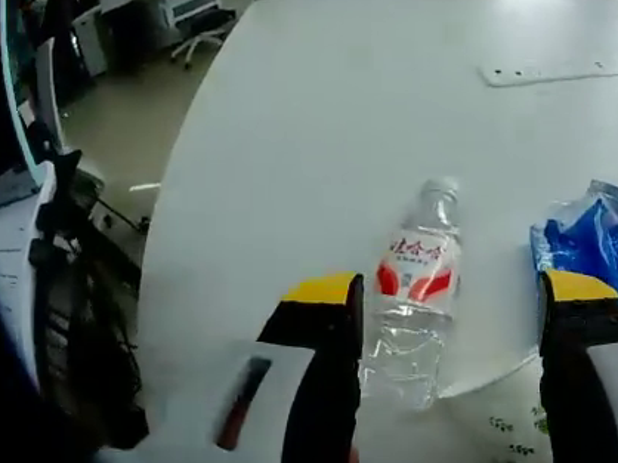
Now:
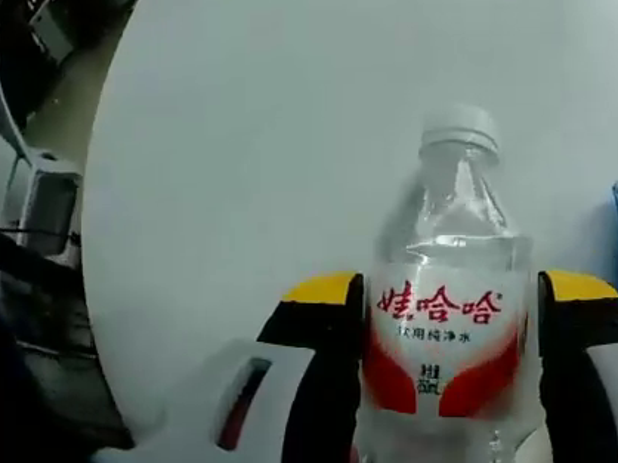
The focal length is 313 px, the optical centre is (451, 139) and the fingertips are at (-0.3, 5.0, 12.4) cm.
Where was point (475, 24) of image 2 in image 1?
[465, 132]
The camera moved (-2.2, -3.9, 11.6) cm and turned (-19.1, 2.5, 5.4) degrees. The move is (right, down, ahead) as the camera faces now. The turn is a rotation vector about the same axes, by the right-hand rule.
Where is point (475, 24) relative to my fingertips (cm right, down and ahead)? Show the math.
In image 1: (465, 132)
Lens distortion: small
Without the rotation = (465, 132) rotated by (19.1, -2.5, -5.4) degrees = (446, 22)
Shift in x = 446 - 475 = -29 px
Pixels from centre = 446 - 451 = -5 px
Depth = (focal length * move right - pixels from centre * move ahead) / shift = (313 * (-2.2) - (-5) * 11.6) / (-29) = (-688.6 - (-58)) / (-29) = -630.6 / (-29) = 21.7 cm
Right of the camera ~ 1.7 cm
Down from the camera ~ -8.4 cm
Offset = (right, down, depth) - fingertips = (1.7, -8.4, 21.7) - (-0.3, 5.0, 12.4) = (2.0, -13.4, 9.3) cm
Would closing now pinch that exact spot? no
